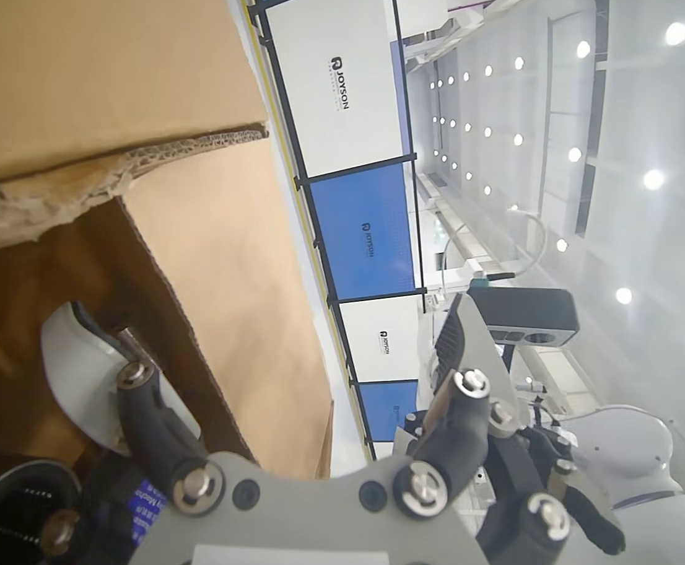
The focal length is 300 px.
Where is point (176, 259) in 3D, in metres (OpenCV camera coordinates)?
(-0.055, -0.008, 0.094)

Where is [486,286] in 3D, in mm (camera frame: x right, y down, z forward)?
(103, 3, 223)

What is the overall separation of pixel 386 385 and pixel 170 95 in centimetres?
424.6

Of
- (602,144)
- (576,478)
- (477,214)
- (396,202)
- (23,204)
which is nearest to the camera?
(23,204)

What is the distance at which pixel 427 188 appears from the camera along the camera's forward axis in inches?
248.41

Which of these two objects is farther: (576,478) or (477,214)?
(477,214)

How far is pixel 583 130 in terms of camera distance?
4127 millimetres

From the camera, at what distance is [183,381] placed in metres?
0.112

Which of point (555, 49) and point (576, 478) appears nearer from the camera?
point (576, 478)

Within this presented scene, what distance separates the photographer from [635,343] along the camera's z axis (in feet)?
13.570

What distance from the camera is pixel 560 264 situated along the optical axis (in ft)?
16.852

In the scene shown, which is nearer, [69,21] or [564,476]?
[69,21]

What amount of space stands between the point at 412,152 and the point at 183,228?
2.984m

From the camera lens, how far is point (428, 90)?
5814mm

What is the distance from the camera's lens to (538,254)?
5.250 meters

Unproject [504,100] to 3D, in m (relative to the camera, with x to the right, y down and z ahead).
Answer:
(2.866, -3.223, 5.385)

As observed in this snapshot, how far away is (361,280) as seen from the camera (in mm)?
3462

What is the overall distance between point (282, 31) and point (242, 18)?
1.086 ft

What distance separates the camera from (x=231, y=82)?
0.397 feet

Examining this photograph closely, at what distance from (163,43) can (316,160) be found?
292.4cm

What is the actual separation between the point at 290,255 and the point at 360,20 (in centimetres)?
281.9

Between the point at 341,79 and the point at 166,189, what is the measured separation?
285.3cm

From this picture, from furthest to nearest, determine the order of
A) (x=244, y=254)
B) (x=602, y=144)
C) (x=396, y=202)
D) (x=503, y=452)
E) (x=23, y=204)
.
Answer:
(x=602, y=144) → (x=396, y=202) → (x=244, y=254) → (x=503, y=452) → (x=23, y=204)
